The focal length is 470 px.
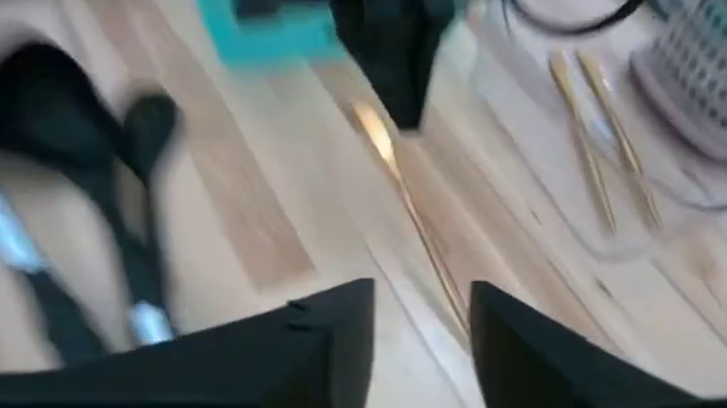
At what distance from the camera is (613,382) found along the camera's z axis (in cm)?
5.9

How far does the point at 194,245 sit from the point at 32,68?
0.614 feet

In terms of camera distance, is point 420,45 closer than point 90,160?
Yes

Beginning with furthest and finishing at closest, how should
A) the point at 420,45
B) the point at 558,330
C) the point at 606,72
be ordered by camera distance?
1. the point at 606,72
2. the point at 420,45
3. the point at 558,330

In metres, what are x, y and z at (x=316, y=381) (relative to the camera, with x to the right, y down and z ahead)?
(-0.006, 0.024, 0.063)

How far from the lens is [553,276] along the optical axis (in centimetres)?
35.9

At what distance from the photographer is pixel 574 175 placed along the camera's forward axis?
1.348 feet

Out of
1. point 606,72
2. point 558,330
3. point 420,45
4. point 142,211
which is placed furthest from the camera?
point 606,72

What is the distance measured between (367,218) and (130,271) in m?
0.17

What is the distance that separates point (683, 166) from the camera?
1.397 ft

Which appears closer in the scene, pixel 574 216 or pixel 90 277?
pixel 90 277

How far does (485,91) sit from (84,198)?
361mm

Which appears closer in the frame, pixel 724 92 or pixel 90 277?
pixel 90 277

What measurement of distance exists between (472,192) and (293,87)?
19.1cm

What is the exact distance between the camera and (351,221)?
371mm

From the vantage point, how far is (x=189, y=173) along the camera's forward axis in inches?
15.07

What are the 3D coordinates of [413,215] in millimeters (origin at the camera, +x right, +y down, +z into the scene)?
(41, 10, 378)

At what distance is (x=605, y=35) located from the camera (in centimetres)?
51.3

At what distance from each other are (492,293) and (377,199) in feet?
0.95

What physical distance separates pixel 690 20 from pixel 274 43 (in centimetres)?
37.0

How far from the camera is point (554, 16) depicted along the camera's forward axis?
522 mm

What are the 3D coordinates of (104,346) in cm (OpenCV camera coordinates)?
(-16.7, 9.2, 30.2)

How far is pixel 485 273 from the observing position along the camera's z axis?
1.169 feet
